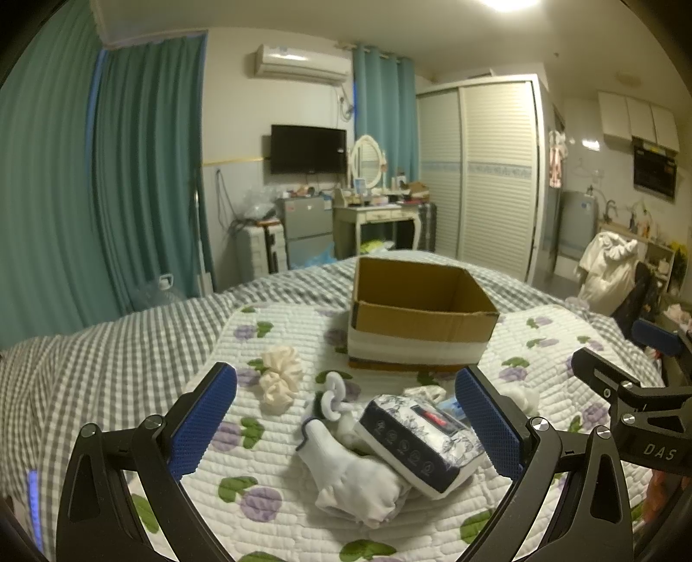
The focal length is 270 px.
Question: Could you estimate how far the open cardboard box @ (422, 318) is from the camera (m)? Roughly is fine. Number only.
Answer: 0.33

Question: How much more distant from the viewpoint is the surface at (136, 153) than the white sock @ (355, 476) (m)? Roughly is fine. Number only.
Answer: 1.13

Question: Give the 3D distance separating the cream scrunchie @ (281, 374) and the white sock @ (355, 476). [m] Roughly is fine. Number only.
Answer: 0.17

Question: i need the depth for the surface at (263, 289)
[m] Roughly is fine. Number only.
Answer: 0.57

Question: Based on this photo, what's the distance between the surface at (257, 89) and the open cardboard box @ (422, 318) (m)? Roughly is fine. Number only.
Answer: 2.27

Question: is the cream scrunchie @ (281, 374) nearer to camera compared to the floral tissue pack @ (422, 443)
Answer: no

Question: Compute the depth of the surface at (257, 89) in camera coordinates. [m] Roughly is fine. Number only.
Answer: 1.63

